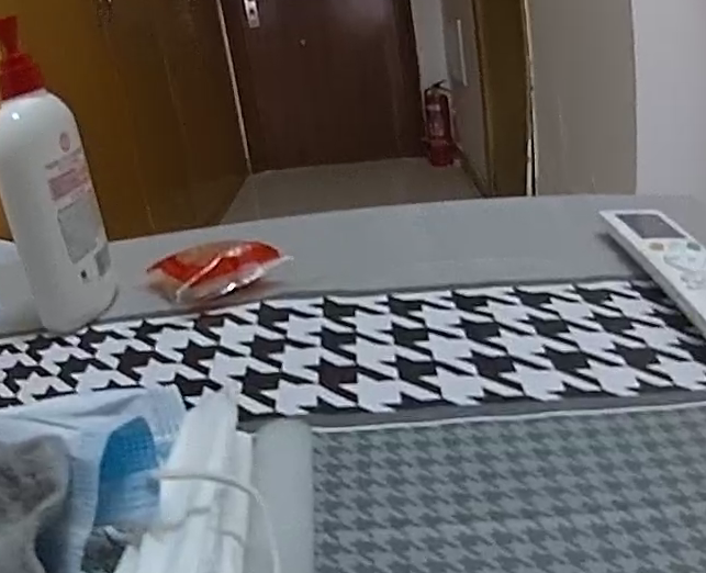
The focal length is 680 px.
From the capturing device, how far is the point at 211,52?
3.35 m

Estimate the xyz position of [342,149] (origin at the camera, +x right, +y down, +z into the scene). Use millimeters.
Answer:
(-50, -808, 3924)

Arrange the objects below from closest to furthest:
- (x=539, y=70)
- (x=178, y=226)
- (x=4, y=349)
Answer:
1. (x=4, y=349)
2. (x=539, y=70)
3. (x=178, y=226)

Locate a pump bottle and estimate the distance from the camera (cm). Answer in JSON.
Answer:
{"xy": [46, 193], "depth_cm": 35.6}

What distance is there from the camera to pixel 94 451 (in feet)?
0.56

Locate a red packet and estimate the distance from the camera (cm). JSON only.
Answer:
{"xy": [216, 265], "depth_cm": 38.8}

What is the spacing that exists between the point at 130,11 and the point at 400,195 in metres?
1.54

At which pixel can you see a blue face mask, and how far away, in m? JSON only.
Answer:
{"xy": [107, 446], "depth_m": 0.175}

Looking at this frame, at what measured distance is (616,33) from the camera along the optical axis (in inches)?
48.97

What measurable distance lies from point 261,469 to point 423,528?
61 mm

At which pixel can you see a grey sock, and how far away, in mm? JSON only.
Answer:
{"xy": [8, 547], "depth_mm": 167}

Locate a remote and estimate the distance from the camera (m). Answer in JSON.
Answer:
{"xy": [699, 281], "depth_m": 0.327}

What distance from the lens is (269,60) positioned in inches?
145.99

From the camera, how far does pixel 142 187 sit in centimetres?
211.1

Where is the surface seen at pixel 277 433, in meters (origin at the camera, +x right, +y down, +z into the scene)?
(-0.028, 0.055, 0.247)

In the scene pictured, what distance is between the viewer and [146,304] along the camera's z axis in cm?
41.1

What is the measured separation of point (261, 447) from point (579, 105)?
61.27 inches

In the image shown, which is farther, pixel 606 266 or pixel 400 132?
pixel 400 132

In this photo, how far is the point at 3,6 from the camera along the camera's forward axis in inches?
50.41

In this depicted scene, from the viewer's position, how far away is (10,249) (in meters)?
1.39

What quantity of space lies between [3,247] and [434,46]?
2904mm

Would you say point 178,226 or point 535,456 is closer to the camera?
point 535,456
